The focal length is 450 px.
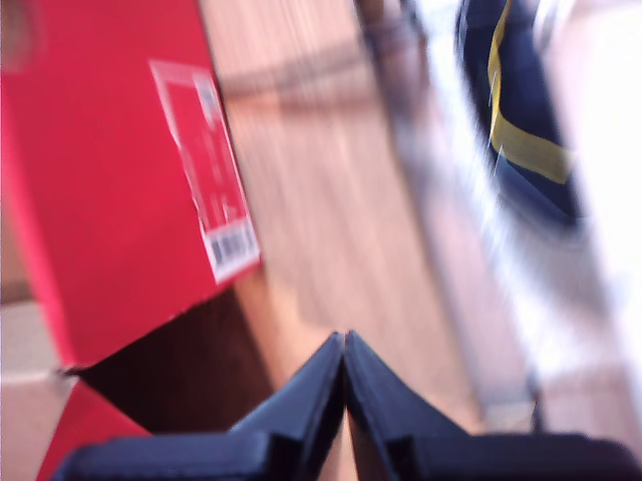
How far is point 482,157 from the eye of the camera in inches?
7.31

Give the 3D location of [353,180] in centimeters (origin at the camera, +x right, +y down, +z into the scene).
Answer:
(1.0, -3.1, 20.3)

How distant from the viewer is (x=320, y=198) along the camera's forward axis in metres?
0.210

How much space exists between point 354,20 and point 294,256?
10.7 cm

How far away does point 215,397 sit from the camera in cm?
25.7

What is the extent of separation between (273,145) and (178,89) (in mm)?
47

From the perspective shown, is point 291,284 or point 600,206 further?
point 291,284

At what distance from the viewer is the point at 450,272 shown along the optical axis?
0.653ft

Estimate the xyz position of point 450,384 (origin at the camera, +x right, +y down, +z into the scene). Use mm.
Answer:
(54, 62, 209)

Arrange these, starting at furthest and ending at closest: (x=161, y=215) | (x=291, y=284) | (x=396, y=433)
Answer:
(x=291, y=284) → (x=161, y=215) → (x=396, y=433)

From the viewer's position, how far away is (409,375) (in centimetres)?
21.4

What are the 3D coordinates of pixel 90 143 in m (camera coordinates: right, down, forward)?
(-0.075, -0.033, 0.142)

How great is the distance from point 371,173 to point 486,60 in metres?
0.063

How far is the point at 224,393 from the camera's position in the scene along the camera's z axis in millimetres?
254

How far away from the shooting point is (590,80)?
168mm

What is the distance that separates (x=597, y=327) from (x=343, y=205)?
0.383ft

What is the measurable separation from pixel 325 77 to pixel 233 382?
165 mm

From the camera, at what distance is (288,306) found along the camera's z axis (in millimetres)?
227

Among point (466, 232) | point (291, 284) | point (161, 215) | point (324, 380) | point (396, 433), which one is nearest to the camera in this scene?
point (396, 433)

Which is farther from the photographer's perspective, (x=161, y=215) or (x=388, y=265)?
(x=388, y=265)

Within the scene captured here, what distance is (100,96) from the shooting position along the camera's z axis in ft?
0.486

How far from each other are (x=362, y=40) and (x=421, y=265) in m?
0.099

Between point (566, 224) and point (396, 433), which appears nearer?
point (396, 433)
